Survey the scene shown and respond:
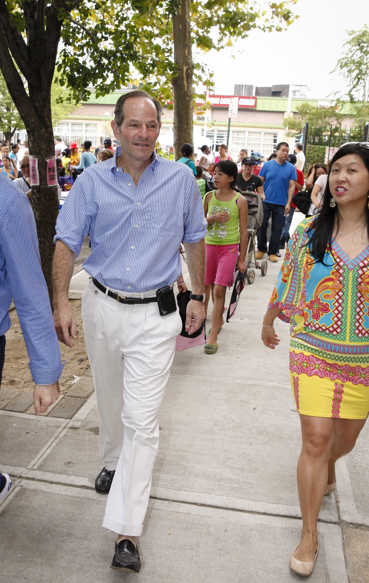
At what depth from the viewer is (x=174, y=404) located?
14.5 ft

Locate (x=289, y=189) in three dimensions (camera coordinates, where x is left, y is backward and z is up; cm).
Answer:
(-205, -1077, 199)

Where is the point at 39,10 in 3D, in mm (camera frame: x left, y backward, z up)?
(1382, -5201, 2681)

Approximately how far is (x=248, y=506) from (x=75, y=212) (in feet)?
6.16

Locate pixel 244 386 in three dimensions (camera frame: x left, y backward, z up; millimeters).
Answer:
(-524, -4854, -833)

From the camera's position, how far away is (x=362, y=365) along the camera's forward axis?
2.60 m

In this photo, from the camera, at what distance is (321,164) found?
9.40m

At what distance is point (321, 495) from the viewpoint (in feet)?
8.71

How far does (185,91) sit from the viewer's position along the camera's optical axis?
36.7ft

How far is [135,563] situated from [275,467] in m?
1.29

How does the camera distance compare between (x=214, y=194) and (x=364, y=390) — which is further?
(x=214, y=194)

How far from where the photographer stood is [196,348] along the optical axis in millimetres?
5918

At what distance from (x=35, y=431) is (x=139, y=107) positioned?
7.65 feet

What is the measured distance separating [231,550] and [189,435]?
46.5 inches

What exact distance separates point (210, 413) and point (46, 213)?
283 centimetres

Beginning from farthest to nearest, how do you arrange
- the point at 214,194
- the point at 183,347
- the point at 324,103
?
the point at 324,103, the point at 214,194, the point at 183,347

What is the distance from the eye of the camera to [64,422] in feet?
13.1

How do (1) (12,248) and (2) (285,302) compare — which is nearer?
(1) (12,248)

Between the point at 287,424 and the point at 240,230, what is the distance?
240 cm

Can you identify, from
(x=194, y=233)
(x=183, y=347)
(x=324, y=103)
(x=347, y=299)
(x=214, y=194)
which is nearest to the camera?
(x=347, y=299)

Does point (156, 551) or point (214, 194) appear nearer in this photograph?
point (156, 551)

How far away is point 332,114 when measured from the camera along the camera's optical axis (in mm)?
43256

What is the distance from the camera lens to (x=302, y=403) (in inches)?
104
